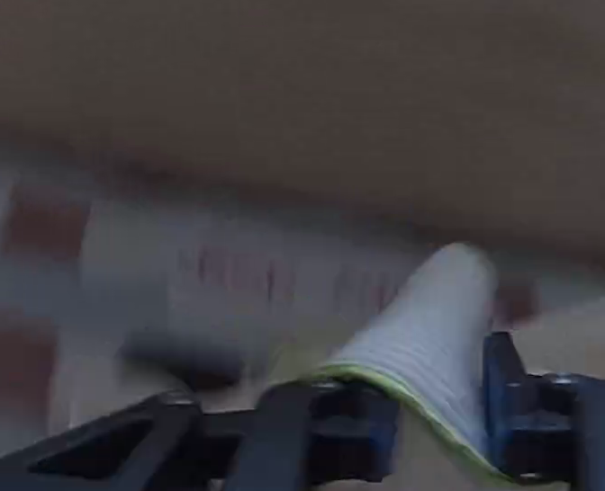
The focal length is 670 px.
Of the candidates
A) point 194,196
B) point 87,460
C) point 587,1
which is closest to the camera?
point 87,460

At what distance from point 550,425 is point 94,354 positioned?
423 mm

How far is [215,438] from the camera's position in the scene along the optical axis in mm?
93

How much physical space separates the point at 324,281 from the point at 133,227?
6.69 inches

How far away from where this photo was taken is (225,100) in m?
0.530

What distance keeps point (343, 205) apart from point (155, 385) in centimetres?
23.8

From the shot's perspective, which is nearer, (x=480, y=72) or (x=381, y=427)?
(x=381, y=427)

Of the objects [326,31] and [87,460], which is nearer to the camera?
[87,460]

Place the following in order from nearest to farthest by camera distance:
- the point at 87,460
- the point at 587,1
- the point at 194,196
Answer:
the point at 87,460 < the point at 587,1 < the point at 194,196

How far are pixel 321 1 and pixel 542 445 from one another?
435 millimetres

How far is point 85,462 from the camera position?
0.086 metres

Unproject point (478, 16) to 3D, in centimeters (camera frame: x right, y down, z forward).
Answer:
(12.9, -17.4, 48.2)

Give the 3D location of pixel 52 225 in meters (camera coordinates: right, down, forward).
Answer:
(-0.209, -0.015, 0.540)

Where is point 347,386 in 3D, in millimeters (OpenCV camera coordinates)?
(7, 22, 107)

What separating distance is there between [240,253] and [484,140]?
229 mm

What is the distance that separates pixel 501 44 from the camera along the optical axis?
49.9 cm

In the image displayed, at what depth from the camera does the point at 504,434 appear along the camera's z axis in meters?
0.096

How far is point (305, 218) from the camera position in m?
0.614

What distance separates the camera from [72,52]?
0.494 metres

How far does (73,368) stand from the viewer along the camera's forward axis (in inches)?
17.95

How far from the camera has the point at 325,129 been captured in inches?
21.66

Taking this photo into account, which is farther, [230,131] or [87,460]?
[230,131]

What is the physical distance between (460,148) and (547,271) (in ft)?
0.651
